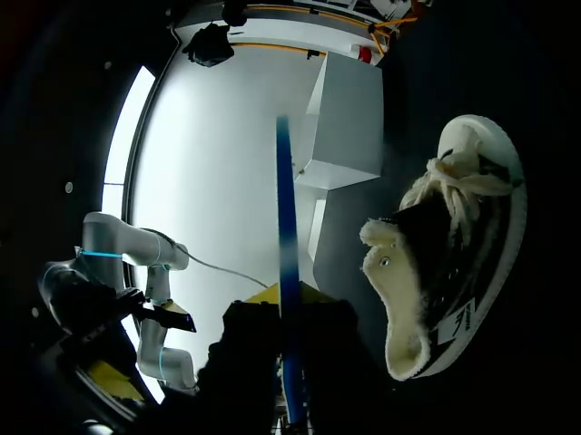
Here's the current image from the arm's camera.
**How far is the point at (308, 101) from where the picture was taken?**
It's 149.6 cm away.

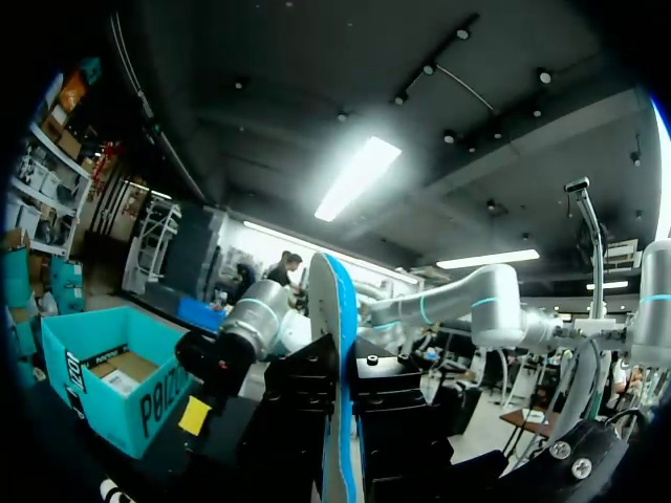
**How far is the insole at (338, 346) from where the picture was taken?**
It's 9.5 cm away.

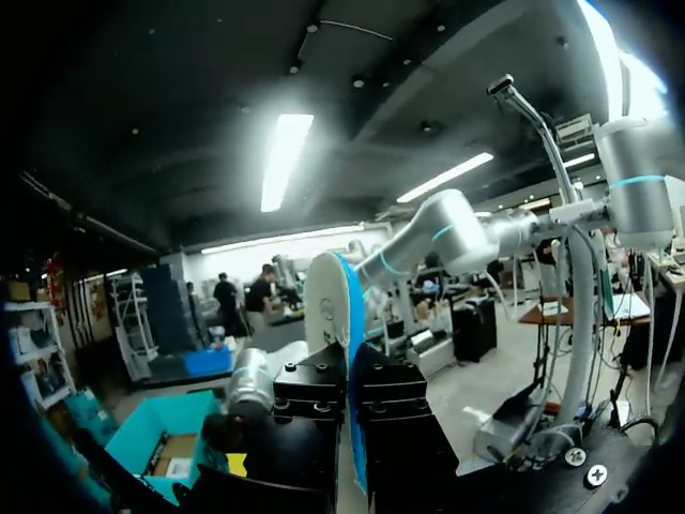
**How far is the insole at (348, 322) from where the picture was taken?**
It's 10.6 cm away.

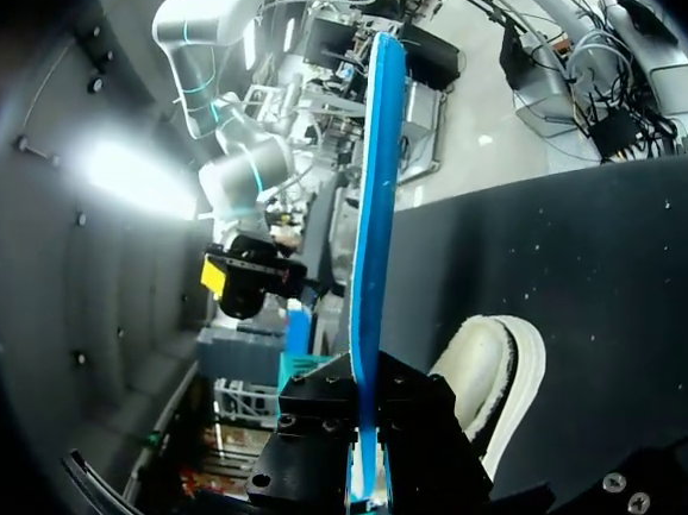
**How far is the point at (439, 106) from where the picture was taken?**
It's 163.3 cm away.

